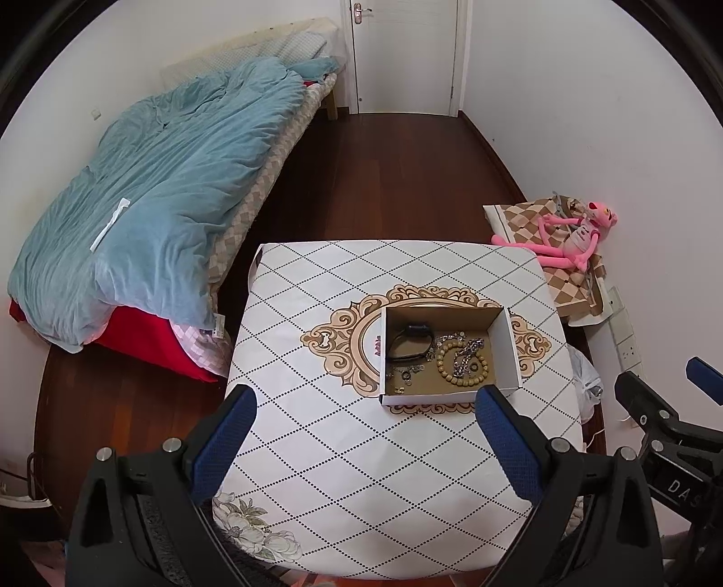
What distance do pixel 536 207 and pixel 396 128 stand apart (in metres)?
1.399

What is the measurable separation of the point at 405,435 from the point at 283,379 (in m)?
0.196

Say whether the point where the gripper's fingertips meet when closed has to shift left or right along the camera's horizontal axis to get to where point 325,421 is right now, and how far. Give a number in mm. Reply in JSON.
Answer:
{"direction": "left", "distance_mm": 54}

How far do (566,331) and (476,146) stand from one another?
4.880ft

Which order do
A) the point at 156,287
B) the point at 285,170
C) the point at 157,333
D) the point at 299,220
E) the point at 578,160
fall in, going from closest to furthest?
1. the point at 156,287
2. the point at 157,333
3. the point at 578,160
4. the point at 299,220
5. the point at 285,170

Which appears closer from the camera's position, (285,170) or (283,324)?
(283,324)

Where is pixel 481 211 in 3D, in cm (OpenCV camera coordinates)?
(58.4, -47.3, 123.6)

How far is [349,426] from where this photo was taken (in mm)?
357

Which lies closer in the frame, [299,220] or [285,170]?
[299,220]

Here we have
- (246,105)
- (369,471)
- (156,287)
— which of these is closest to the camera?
(369,471)

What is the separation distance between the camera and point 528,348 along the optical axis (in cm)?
40.0

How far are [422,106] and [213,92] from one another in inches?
65.52

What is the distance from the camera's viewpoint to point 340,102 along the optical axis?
6.136 ft

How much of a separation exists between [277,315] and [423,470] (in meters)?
0.333

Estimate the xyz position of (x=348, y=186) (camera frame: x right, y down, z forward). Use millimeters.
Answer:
(-83, -633, 1361)

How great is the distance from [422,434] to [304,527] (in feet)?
0.695

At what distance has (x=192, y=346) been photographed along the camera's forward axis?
49.8 cm

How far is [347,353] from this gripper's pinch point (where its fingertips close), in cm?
28.8

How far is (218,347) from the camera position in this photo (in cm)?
53.2

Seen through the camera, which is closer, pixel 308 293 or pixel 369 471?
pixel 369 471

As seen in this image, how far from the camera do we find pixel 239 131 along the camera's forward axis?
0.632 meters

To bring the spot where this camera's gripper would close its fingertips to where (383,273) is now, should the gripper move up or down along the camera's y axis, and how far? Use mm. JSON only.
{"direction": "up", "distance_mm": 94}

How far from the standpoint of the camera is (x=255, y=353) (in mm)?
418

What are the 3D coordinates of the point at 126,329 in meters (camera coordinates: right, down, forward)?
(-0.601, 0.056, 0.508)

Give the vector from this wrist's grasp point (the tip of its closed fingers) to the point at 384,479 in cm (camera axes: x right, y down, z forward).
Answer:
(2.8, 19.4, 18.6)

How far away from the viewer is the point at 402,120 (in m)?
1.870

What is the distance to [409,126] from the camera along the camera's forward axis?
1796mm
